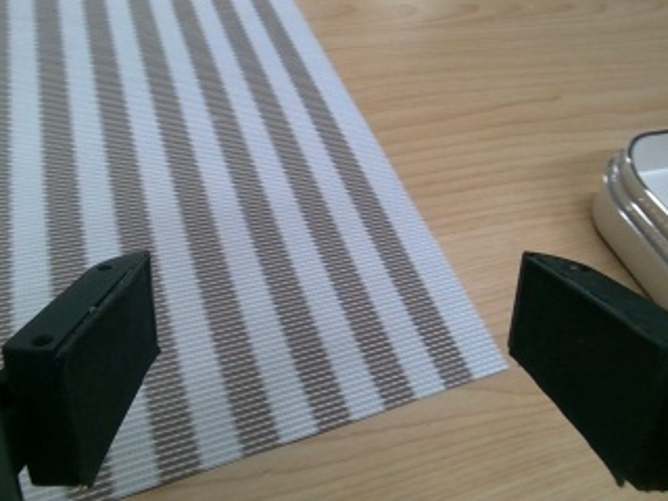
Does the striped mat at (x=111, y=188) or pixel (x=550, y=140) sit farther from the camera? -> pixel (x=550, y=140)
Say the depth of pixel (x=616, y=426). Give it in cm. A rough figure will do. Just the number. -> 7
Under 10 cm from the camera, pixel (x=514, y=253)? -> Nope.
Which one is more in the foreground, pixel (x=614, y=449) or pixel (x=600, y=264)? -> pixel (x=614, y=449)
In three-dimensional space, how far apart are the striped mat at (x=111, y=188) and pixel (x=514, y=253)? Give it in cm. A rough figure will do. Just the number. -> 16
I want to know how far pixel (x=637, y=458) is from the camera. Give it in cm. A rough figure will do. Just the number. -> 7
